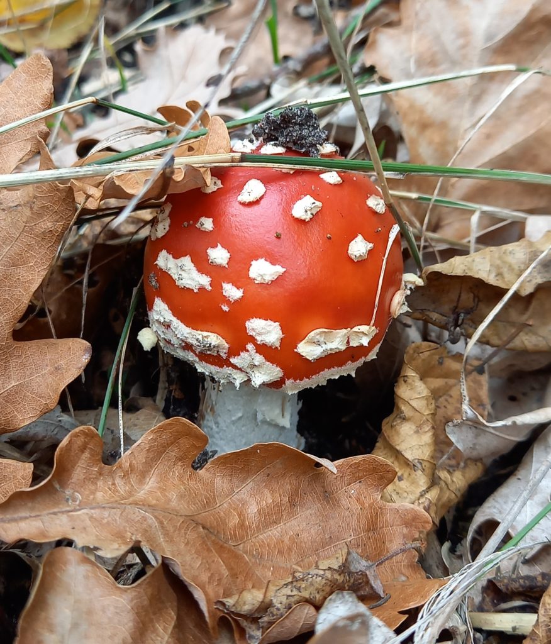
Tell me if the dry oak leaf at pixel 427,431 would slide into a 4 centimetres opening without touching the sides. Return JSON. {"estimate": true}
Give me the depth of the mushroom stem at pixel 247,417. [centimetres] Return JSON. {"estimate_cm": 17.7}
